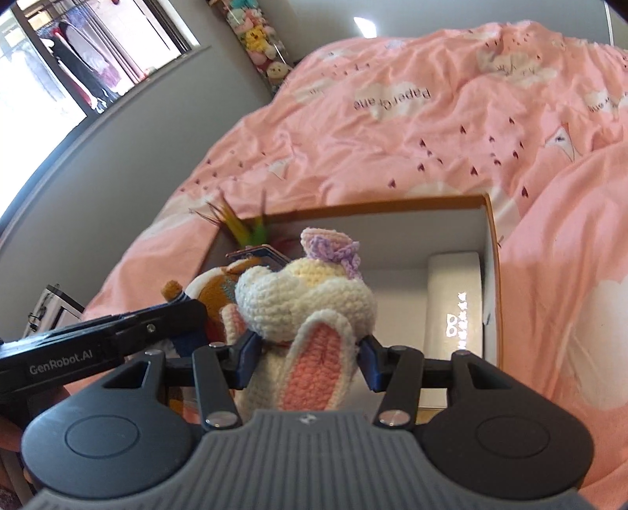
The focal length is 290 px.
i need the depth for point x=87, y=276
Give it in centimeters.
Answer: Somewhere near 118.2 cm.
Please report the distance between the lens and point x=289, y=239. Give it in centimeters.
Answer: About 33.2 cm from the camera.
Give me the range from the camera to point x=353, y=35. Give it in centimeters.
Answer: Point x=353, y=35 sits about 162.4 cm away.
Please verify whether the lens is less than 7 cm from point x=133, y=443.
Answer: Yes
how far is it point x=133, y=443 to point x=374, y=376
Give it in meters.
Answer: Straight line: 0.077 m.
